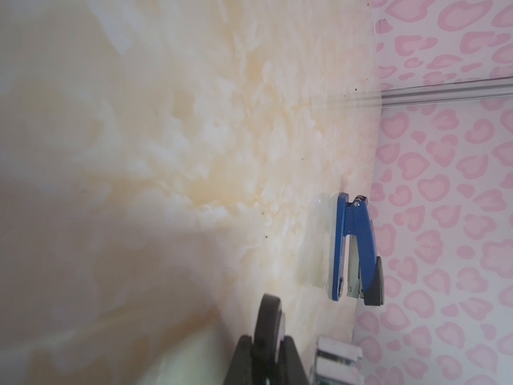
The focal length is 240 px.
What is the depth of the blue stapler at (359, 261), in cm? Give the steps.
Actual size: about 13.9 cm
Endpoints: (356, 298), (365, 197)
Apparent size = sqrt((365 - 356)^2 + (298 - 197)^2) = 101 px
Distance = focal length * actual size / apparent size = 240 * 13.9 / 101 = 33.0 cm
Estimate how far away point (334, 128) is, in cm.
25.9
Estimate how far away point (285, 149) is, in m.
0.16
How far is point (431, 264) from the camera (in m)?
0.65
